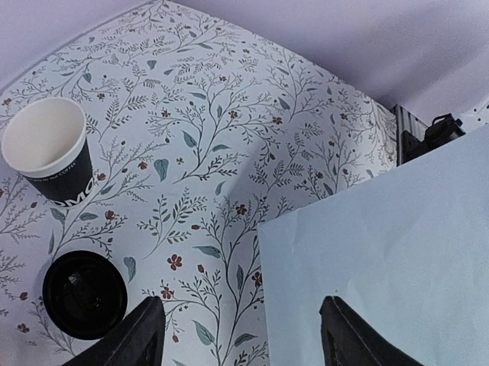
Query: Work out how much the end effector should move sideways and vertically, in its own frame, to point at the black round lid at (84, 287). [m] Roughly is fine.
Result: 0.16 metres left, 0.11 metres down
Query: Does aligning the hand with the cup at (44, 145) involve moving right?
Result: No
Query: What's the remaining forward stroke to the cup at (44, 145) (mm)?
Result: 152 millimetres
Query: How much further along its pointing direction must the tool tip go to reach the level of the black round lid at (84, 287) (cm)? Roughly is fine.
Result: 9 centimetres
